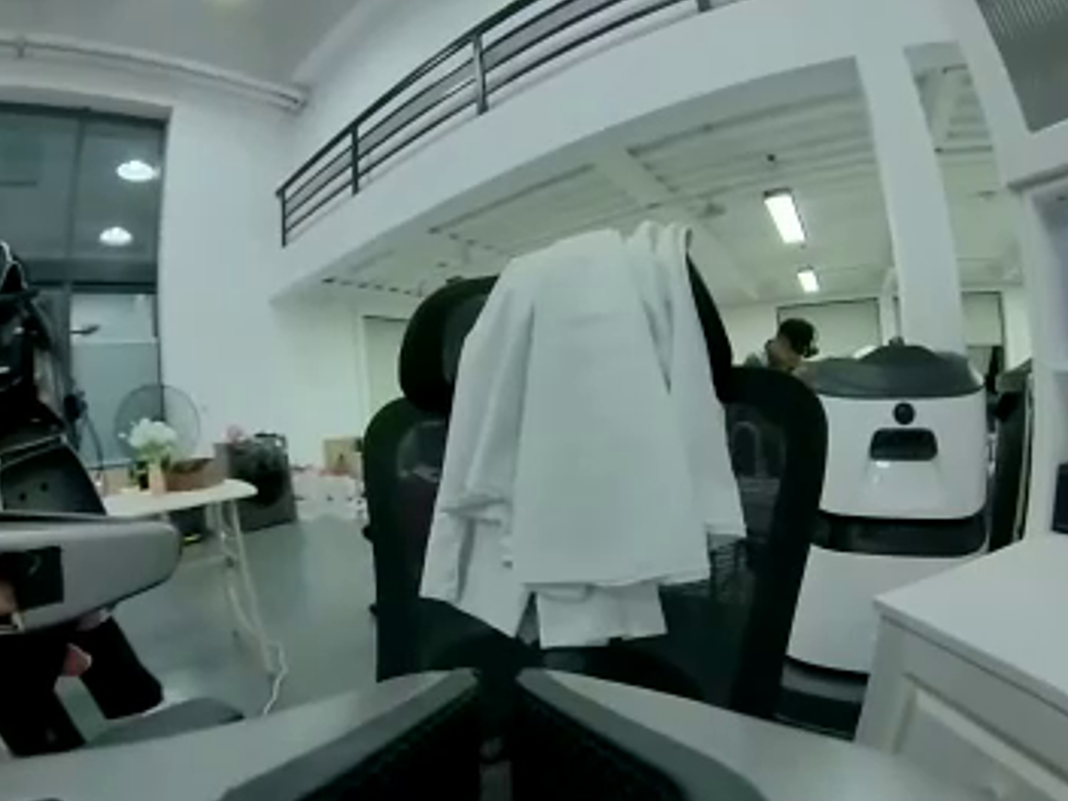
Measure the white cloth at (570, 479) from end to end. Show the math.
Actual span ~ 39.7 cm
Opposite edges: (537, 253), (595, 640)
Span in the image = sqrt((595 - 537)**2 + (640 - 253)**2) = 391 px
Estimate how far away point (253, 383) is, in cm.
416.9
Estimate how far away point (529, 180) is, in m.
2.731
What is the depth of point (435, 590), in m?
0.486
